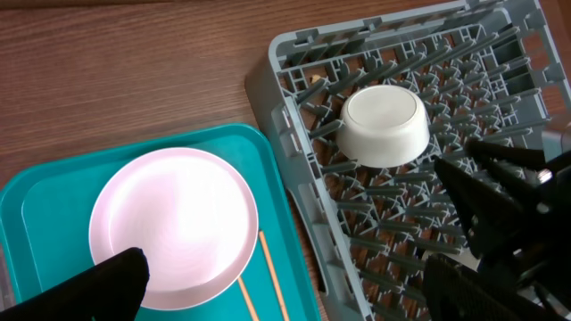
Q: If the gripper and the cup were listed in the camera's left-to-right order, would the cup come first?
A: no
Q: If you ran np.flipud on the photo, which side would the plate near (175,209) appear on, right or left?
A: left
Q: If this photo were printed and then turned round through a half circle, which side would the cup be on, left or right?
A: left
